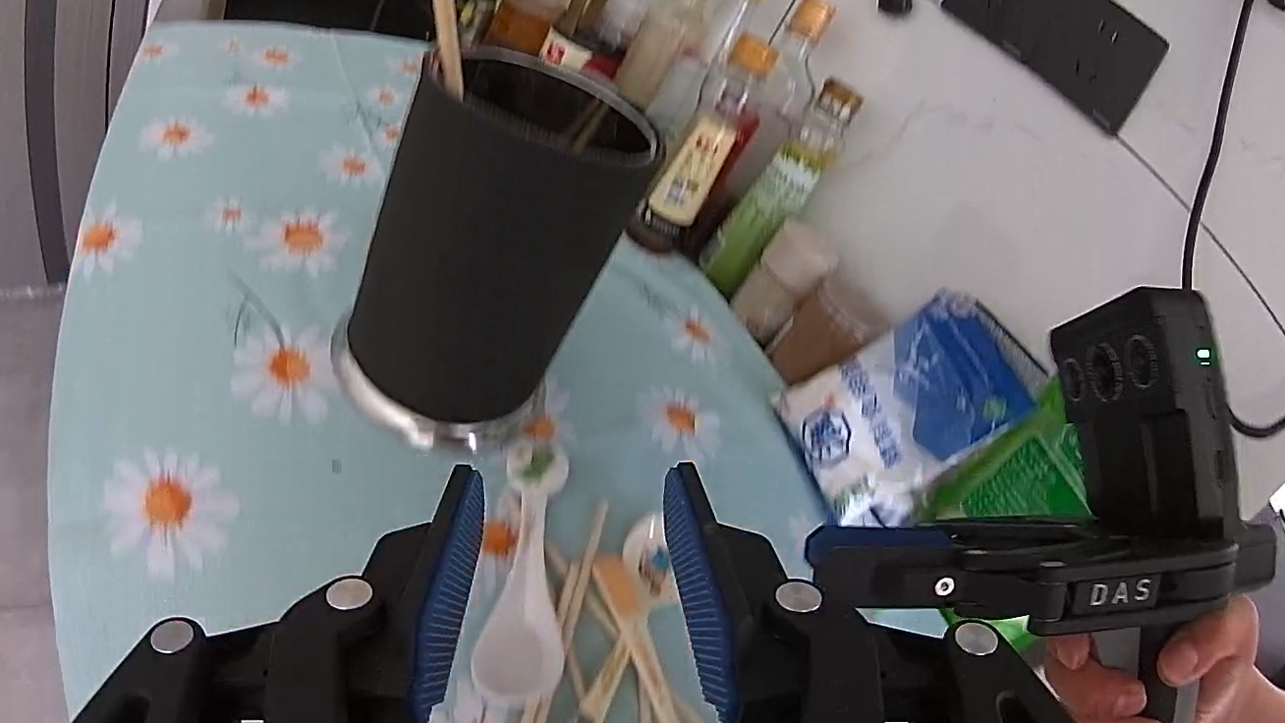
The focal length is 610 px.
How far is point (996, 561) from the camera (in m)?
0.13
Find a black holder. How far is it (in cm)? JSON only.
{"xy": [495, 235], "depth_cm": 21.7}
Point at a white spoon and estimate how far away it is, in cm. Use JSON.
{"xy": [517, 660], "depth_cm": 22.5}
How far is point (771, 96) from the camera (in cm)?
44.7
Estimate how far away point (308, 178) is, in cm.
39.7
